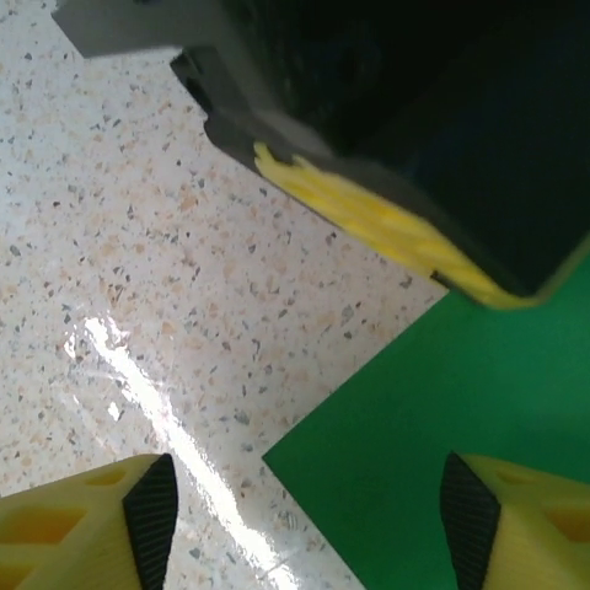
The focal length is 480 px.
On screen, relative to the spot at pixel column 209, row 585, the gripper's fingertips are higher.
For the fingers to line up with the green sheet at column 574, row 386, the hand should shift 6.7 centimeters to the right.
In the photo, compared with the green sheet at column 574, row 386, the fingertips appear lower.
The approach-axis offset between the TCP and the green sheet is 3.0 centimeters.
